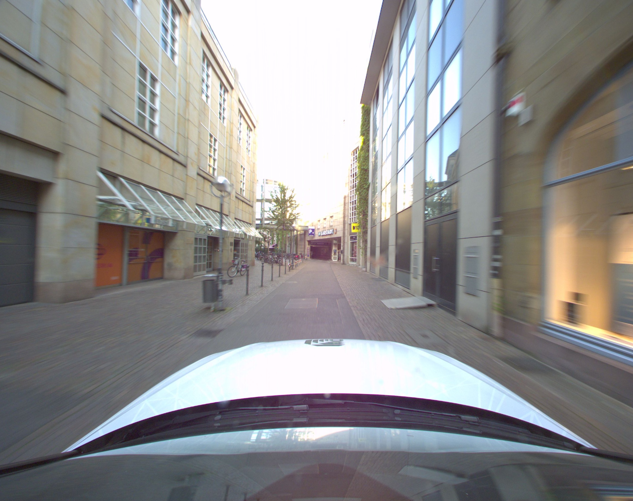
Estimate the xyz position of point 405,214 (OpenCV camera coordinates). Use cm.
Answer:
(324, -130, 908)

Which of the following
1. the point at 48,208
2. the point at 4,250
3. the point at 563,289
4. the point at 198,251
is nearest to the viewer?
the point at 563,289

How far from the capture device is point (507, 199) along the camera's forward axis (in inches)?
161

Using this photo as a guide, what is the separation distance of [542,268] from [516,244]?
49 centimetres

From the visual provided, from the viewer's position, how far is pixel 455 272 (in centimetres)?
546

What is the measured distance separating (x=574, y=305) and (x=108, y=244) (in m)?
12.9

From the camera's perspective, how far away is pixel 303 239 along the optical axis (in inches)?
1731

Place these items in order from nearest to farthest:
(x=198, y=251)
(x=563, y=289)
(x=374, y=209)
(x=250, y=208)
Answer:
(x=563, y=289), (x=198, y=251), (x=374, y=209), (x=250, y=208)

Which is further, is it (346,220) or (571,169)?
(346,220)

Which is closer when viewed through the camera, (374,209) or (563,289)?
(563,289)

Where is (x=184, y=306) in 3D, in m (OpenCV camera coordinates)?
(-3.70, 1.55, 6.45)

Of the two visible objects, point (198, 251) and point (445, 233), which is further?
point (198, 251)

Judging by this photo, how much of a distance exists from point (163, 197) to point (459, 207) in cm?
1069

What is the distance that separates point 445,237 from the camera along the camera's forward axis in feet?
19.5

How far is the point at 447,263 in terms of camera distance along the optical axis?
5.85 meters

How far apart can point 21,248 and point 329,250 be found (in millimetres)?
39873

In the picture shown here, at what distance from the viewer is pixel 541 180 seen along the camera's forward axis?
364 centimetres

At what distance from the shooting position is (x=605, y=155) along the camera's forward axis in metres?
3.92

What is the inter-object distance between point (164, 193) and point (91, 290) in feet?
15.8

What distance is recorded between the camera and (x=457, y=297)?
17.2 feet

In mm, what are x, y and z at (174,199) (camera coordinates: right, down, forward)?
(-6547, -2156, 10558)

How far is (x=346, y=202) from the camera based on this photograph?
27.3 meters

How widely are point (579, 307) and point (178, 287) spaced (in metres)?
11.4
